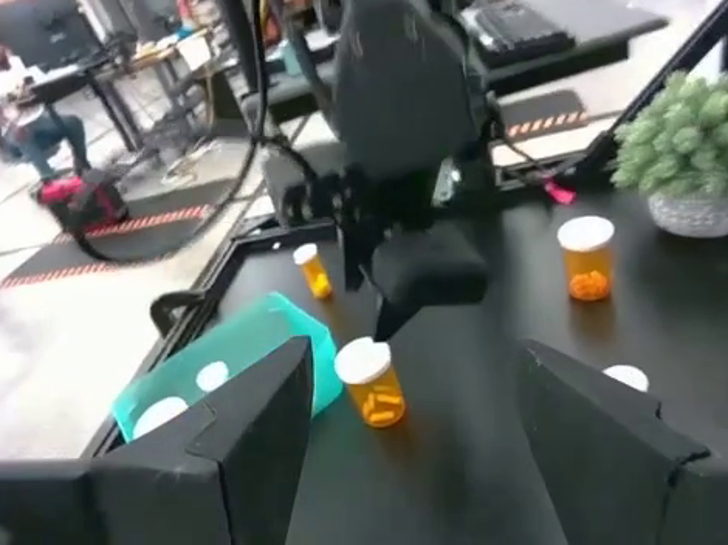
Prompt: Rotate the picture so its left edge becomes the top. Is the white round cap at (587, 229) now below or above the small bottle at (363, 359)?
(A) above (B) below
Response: B

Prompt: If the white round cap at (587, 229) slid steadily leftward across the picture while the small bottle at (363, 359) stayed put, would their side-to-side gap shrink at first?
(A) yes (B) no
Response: A

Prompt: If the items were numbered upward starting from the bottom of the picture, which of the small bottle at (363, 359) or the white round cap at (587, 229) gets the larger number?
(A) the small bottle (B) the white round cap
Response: B

